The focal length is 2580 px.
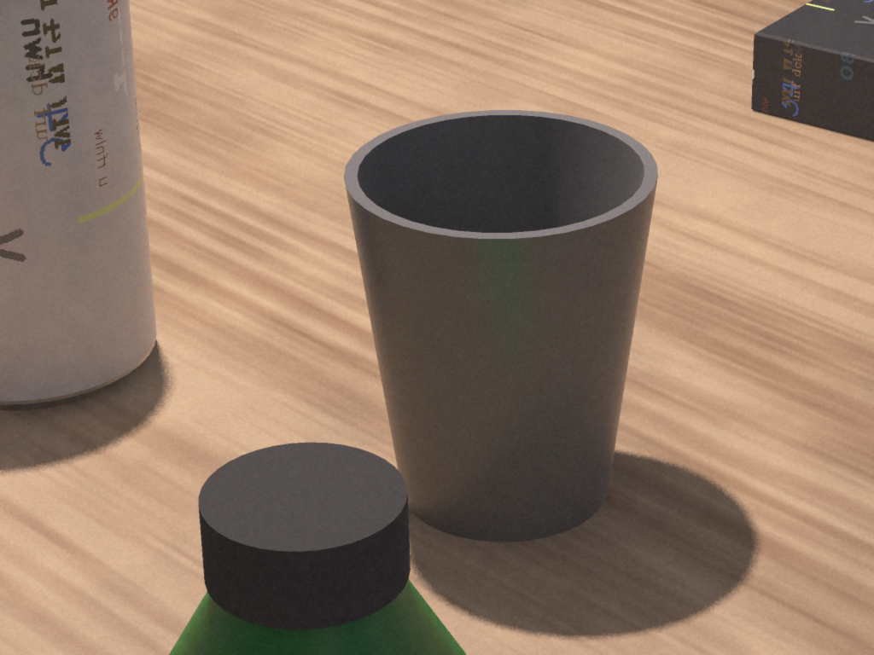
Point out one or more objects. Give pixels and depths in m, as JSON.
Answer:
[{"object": "cup", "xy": [503, 310], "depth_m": 0.557}]

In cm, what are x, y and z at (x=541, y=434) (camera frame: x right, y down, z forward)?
(2.3, 2.4, 57.8)

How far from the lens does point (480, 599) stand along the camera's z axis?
57.4cm

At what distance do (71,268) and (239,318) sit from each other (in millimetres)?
72

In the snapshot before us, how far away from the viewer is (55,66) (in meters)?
0.613

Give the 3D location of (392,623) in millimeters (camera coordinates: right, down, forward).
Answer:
(-6, 42, 370)

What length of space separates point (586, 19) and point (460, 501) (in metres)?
0.337

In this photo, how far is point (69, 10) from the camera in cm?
61.0

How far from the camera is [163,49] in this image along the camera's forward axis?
2.870ft

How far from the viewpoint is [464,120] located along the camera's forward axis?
606 millimetres

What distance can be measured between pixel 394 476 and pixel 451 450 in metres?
0.210

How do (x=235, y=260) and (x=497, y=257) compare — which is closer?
(x=497, y=257)

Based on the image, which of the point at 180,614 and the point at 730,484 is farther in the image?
the point at 730,484

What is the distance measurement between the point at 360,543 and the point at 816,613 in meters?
0.230

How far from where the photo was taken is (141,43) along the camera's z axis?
0.879 meters

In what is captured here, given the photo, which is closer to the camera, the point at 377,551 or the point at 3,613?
the point at 377,551

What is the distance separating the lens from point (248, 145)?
2.627 feet

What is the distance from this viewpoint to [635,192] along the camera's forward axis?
23.06 inches
